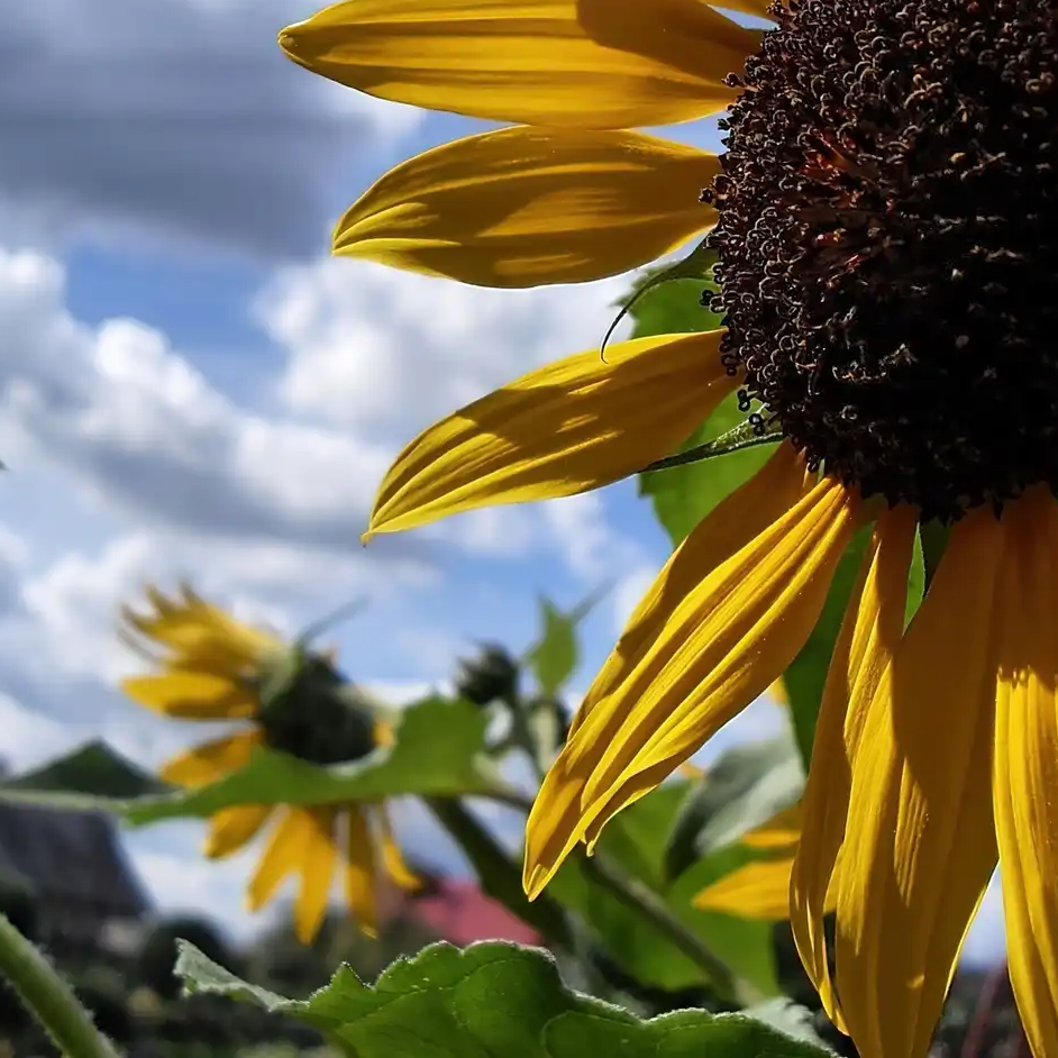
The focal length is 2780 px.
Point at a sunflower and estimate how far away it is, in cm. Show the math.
Location: (276, 722)
Opposite edges: (155, 589), (375, 924)
Apparent span = sqrt((375 - 155)**2 + (924 - 589)**2) = 401 px
Actual span ~ 9.1 cm
Depth = focal length * actual span / apparent span = 2780 * 9.1 / 401 = 63.1 cm
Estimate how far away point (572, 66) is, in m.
0.334
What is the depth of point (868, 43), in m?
0.315
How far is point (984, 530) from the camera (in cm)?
31.0
